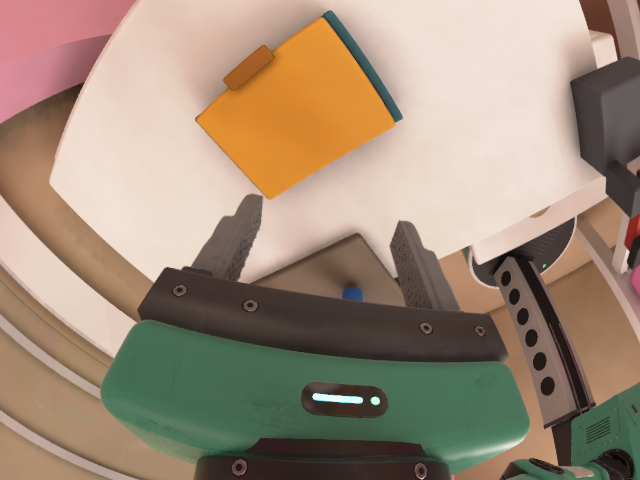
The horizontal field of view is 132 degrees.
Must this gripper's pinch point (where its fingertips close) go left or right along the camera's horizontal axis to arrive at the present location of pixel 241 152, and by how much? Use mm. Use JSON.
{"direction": "left", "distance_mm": 68}

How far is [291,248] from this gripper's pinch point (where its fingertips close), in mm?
180

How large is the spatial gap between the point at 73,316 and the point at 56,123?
401 mm

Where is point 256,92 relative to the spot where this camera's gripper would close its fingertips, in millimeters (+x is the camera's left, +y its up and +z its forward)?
(51, 94, 11)

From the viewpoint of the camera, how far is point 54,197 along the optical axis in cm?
32.8

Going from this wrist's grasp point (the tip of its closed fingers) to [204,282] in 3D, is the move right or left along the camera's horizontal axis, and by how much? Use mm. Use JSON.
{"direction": "left", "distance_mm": 39}

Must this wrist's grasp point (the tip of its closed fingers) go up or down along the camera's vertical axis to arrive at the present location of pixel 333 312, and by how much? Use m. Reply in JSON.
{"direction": "down", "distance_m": 0.031}

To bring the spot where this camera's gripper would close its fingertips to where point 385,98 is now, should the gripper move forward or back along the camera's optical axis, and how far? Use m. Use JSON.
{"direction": "forward", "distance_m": 0.021}

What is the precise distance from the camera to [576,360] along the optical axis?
0.602m

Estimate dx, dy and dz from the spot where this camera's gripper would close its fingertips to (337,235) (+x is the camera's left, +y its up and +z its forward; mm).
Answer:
(-15, -6, 156)

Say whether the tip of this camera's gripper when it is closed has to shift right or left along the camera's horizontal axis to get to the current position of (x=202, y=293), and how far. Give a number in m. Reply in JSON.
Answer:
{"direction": "left", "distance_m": 0.038}

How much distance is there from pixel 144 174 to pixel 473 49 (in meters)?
0.365

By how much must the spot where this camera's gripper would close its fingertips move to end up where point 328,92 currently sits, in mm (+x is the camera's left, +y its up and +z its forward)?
(0, 91, 10)

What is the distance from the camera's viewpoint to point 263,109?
0.184m

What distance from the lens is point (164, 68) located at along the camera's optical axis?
198 mm

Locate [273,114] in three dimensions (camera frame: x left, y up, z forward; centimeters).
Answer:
(3.4, 9.2, 18.7)

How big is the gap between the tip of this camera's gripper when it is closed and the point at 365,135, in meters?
0.078

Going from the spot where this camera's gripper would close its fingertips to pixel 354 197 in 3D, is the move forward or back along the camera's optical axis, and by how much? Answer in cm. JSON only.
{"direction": "forward", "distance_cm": 12.1}

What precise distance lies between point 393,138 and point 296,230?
149mm

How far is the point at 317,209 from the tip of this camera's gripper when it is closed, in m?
0.136
